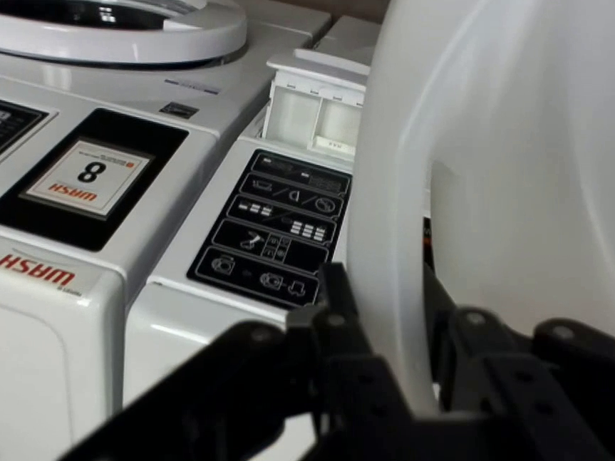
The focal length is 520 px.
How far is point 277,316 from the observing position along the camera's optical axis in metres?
0.400

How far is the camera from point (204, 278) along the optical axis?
0.416 m

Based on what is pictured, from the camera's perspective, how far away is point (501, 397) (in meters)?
0.094

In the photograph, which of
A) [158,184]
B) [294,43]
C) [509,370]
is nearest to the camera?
[509,370]

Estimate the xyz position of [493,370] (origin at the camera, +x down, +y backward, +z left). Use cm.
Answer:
(2.7, -10.1, -3.5)

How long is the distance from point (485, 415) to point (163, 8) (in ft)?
3.466

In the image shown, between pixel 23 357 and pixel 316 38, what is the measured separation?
862mm

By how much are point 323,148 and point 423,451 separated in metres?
0.533

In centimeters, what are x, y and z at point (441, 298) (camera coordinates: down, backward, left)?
(1.8, -14.3, -3.6)

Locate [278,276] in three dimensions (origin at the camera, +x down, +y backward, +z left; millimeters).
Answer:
(38, -432, 25)

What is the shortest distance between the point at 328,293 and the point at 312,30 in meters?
1.013

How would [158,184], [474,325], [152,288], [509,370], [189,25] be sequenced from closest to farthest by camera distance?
[509,370], [474,325], [152,288], [158,184], [189,25]

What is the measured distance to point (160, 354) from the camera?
39.6 centimetres

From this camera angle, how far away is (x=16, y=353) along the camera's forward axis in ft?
1.402

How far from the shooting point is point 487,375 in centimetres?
10.1

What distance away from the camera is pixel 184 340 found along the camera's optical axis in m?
0.381

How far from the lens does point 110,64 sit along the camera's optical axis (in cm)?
69.1

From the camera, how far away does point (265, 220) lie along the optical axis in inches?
18.94

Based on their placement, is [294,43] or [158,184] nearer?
[158,184]

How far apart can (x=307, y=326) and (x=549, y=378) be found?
55 mm

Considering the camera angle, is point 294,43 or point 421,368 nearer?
point 421,368

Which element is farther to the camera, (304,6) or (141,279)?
(304,6)
